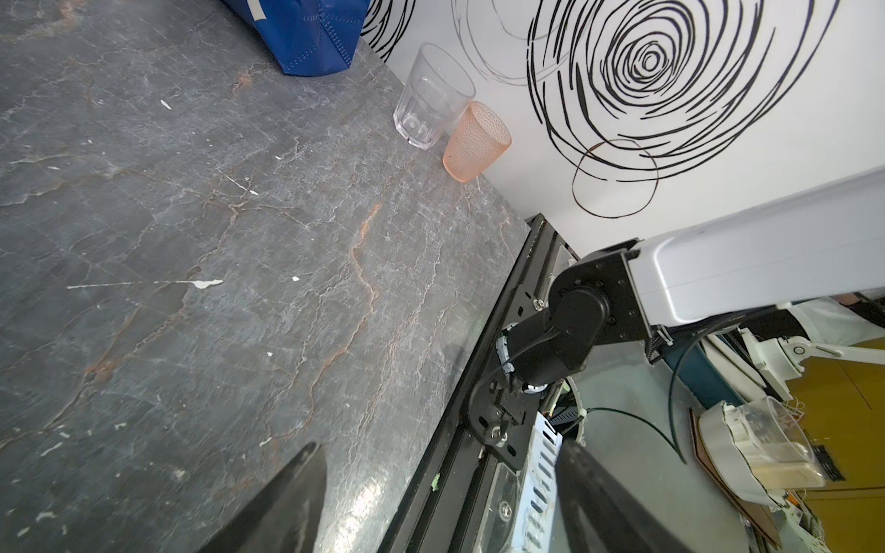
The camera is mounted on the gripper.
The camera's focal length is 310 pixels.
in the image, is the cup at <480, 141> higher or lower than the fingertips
Higher
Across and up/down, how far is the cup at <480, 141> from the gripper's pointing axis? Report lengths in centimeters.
Right 5.3 centimeters / up 5.8 centimeters
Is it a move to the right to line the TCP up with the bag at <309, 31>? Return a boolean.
False
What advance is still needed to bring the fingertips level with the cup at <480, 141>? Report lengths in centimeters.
36.4 centimeters
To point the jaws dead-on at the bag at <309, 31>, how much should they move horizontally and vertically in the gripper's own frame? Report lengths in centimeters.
Left 13.3 centimeters / up 15.7 centimeters
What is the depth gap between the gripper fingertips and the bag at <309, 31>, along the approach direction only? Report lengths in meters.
0.326 meters
